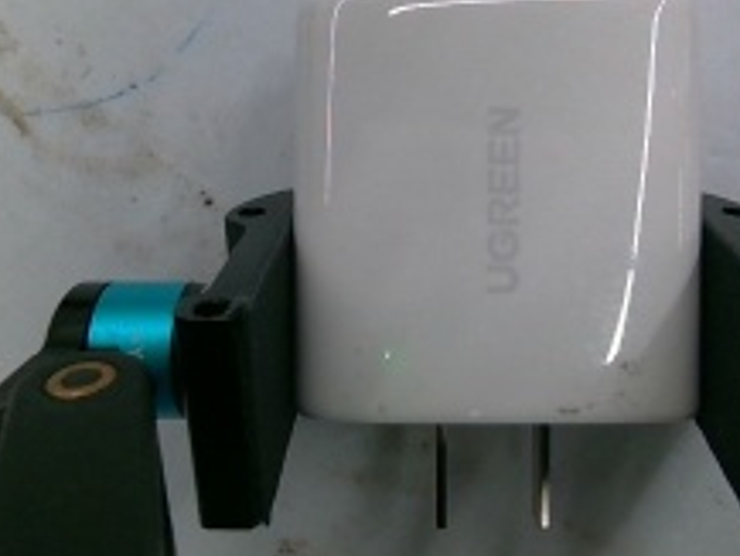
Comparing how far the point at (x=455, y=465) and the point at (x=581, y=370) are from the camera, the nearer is the point at (x=581, y=370).
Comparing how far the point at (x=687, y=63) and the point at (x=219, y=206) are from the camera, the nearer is the point at (x=687, y=63).
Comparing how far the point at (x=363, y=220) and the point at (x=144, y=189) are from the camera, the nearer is the point at (x=363, y=220).
